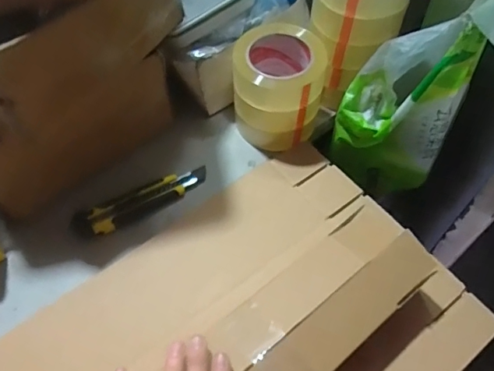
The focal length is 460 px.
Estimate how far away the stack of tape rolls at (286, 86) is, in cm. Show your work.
Endpoints: (279, 22), (279, 151)
Actual span ≈ 16.6 cm
Span in pixels = 151 - 22 = 129 px
Depth = focal length × actual span / span in pixels = 460 × 16.6 / 129 = 59.2 cm
